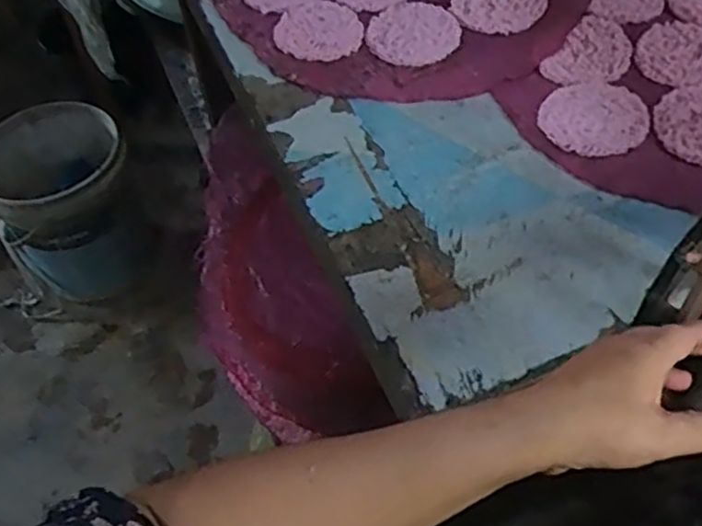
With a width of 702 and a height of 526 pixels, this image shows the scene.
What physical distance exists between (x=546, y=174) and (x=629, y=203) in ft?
0.20

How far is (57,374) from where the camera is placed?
1.56 meters

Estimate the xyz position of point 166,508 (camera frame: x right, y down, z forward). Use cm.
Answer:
(-8.7, 11.6, 34.5)

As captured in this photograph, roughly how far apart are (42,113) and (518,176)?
4.194 feet

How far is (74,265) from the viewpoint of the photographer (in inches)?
62.34

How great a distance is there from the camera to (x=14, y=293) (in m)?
1.67

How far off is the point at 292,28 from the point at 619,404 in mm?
439

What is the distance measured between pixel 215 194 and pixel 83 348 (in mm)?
899

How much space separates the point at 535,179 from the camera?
529 millimetres

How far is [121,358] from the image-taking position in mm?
1601

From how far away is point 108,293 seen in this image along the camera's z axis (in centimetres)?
167.9

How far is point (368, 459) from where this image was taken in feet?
1.14

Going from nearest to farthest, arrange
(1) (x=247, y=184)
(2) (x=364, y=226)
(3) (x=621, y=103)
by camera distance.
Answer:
(2) (x=364, y=226) → (3) (x=621, y=103) → (1) (x=247, y=184)

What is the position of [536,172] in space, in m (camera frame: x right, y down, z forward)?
(0.135, -0.066, 0.534)

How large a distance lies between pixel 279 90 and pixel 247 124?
0.836 feet

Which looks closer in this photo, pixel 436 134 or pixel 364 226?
pixel 364 226

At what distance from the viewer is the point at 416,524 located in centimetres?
35.3

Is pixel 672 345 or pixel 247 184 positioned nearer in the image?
pixel 672 345

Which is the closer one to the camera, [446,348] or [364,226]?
[446,348]

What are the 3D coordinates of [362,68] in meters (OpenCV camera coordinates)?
(0.010, -0.163, 0.615)

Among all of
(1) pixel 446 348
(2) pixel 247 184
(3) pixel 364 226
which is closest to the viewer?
(1) pixel 446 348

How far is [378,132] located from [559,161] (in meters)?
0.14

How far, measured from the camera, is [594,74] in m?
0.59
